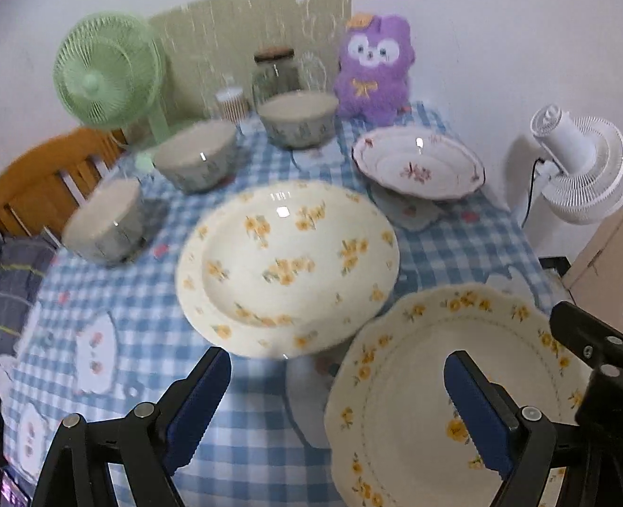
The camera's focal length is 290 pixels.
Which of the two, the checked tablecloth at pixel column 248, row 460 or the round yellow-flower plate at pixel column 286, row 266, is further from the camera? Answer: The round yellow-flower plate is farther.
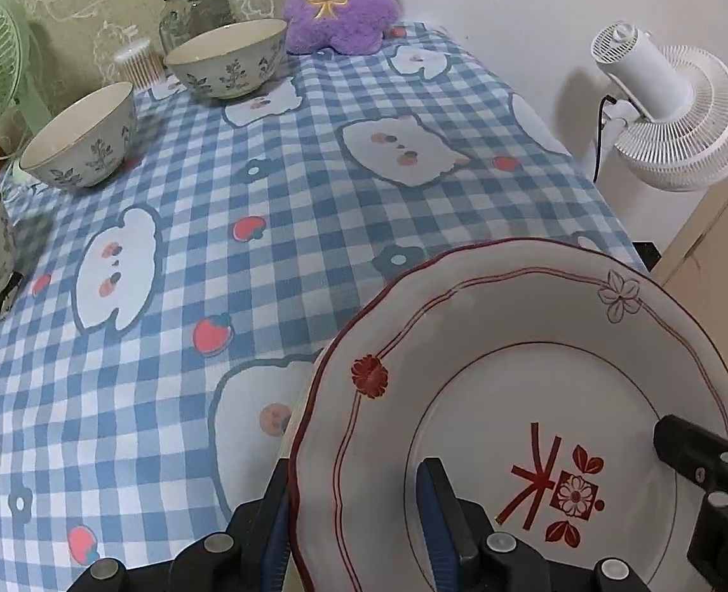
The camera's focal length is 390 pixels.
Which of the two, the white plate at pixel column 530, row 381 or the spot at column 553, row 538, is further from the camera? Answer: The white plate at pixel column 530, row 381 is farther.
